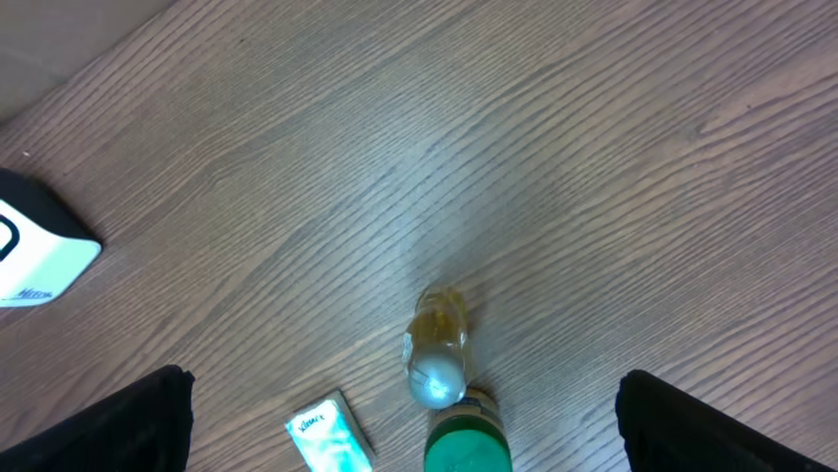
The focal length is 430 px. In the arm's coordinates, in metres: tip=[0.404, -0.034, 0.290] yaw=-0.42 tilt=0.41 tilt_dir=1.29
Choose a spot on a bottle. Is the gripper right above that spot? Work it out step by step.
Bottle: pixel (437, 348)
Where the gripper would land: (435, 266)
Gap right in the image ≈ 0.005 m
Gap up in the image ≈ -0.030 m
Image right, in the arm's axes = (cos(yaw), sin(yaw)) = (cos(-0.42), sin(-0.42)) = (0.913, -0.408)
Image up, in the arm's axes = (-sin(yaw), cos(yaw)) = (0.408, 0.913)
Move = gap right × image right + gap up × image up = 0.005 × (0.913, -0.408) + (-0.030) × (0.408, 0.913) = (-0.008, -0.029) m
Goal = tip + move = (0.404, -0.034) + (-0.008, -0.029) = (0.396, -0.063) m
Length of the move = √((-0.008)² + (-0.029)²) = 0.030 m
Lined up (within 0.02 m)? 0.030 ≥ 0.02, so no
